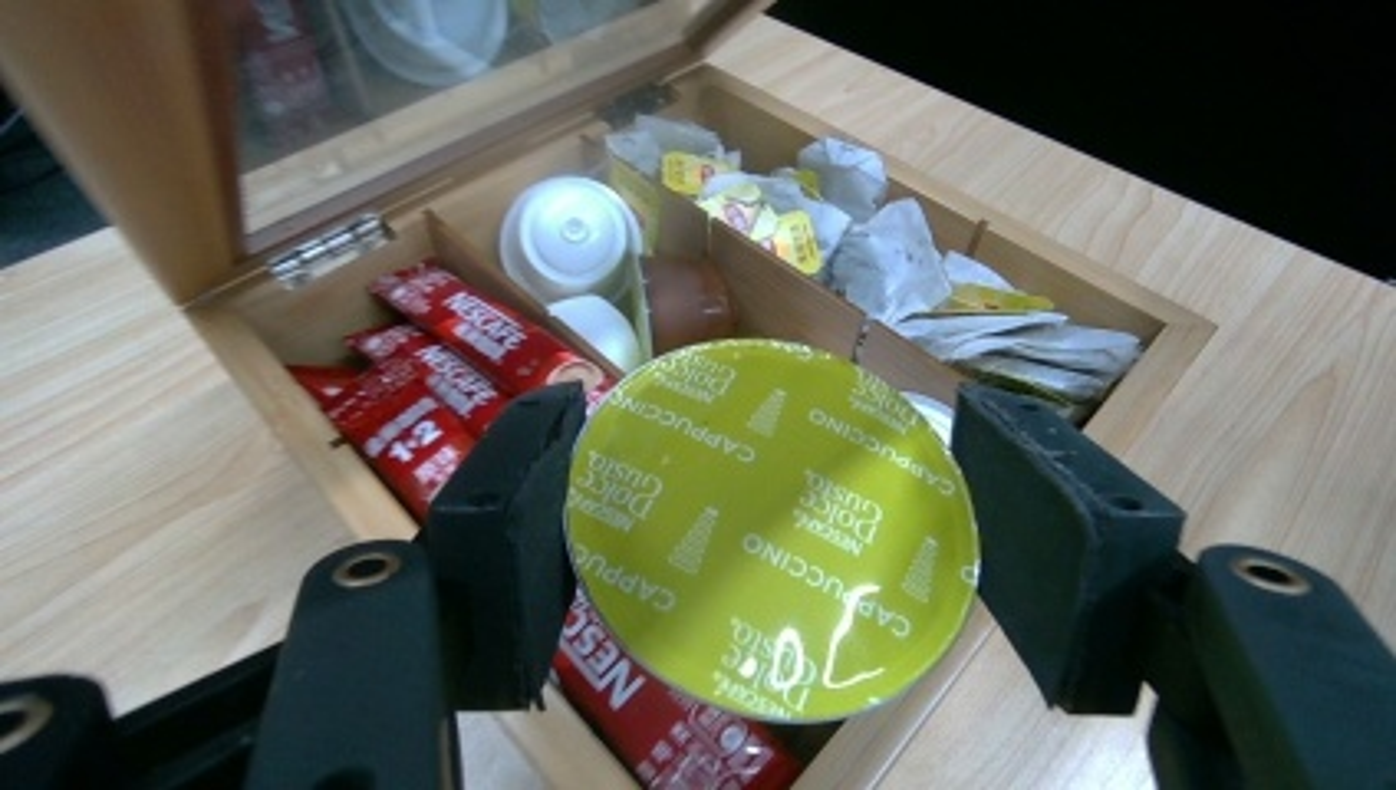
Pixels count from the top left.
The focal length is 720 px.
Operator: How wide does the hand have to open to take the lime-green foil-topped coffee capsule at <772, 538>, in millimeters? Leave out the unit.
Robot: 44
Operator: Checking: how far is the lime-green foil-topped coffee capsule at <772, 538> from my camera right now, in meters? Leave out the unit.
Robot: 0.075
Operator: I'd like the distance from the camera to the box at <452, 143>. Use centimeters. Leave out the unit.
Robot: 24.4
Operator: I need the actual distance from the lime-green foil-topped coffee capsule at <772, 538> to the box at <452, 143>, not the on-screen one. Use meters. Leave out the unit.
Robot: 0.217
